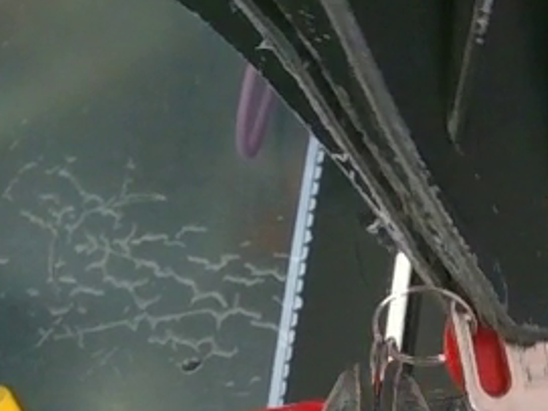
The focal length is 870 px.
How far is the point at <156, 65> from me, looking through this camera? Answer in a sentence.
Answer: I'd say 65.4 cm.
Is the point at <320, 294> at a shallower depth than the point at <411, 221>? (Y/N)
Answer: N
Give me the depth of the point at <468, 213>. Answer in a sentence.
Answer: That's 13.7 cm.
depth from camera for the point at <460, 173>
Tell me briefly.
Answer: Somewhere near 13.8 cm.
What's the distance to the point at <298, 23> from the camera position? Tell me briefly.
Answer: 14.1 cm, roughly.
